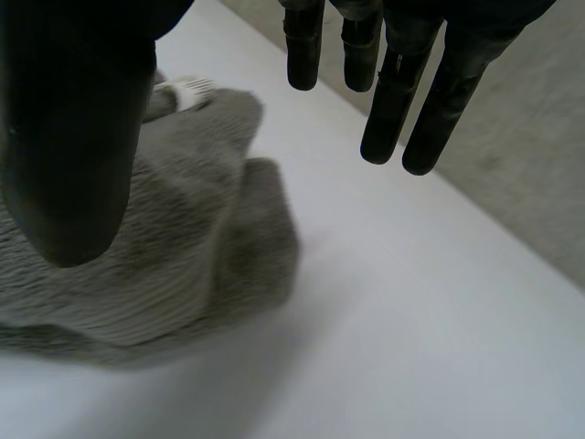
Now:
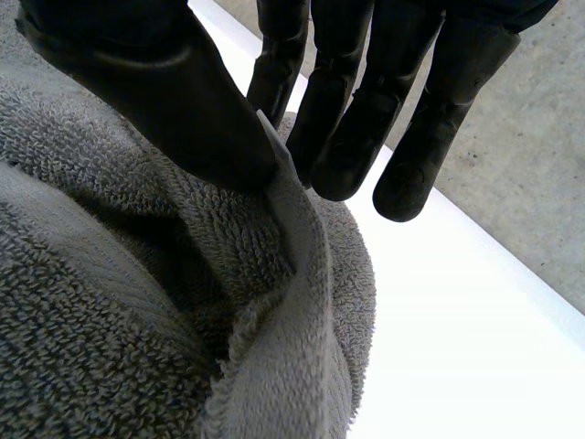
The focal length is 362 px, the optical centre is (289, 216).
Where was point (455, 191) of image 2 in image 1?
[477, 193]
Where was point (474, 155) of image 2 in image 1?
[493, 160]
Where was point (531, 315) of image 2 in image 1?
[535, 307]
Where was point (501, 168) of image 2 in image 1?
[517, 171]
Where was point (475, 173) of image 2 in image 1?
[494, 175]
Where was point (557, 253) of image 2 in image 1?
[570, 248]
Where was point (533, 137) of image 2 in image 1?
[546, 142]
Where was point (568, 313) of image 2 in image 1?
[577, 302]
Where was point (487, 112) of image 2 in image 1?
[503, 119]
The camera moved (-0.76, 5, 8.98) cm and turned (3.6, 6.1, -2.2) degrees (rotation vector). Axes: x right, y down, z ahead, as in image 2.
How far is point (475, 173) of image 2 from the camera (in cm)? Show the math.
Match in image 1: (494, 175)
Lens distortion: small
Corrected for the turn = (494, 175) rotated by (-3.6, -6.1, 2.2) degrees = (446, 206)
Shift in y = 206 - 173 = 33 px
Pixels from centre = 206 - 216 = -10 px
Depth = (focal length * move down - pixels from centre * move ahead) / shift = (362 * 5 - (-10) * 8.98) / 33 = (1810 - (-89.8)) / 33 = 1899.8 / 33 = 57.6 cm
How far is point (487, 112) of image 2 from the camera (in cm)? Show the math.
Match in image 1: (503, 119)
Lens distortion: small
Corrected for the turn = (503, 119) rotated by (-3.6, -6.1, 2.2) degrees = (454, 155)
Shift in y = 155 - 112 = 43 px
Pixels from centre = 155 - 216 = -61 px
Depth = (focal length * move down - pixels from centre * move ahead) / shift = (362 * 5 - (-61) * 8.98) / 43 = (1810 - (-547.78)) / 43 = 2357.78 / 43 = 54.8 cm
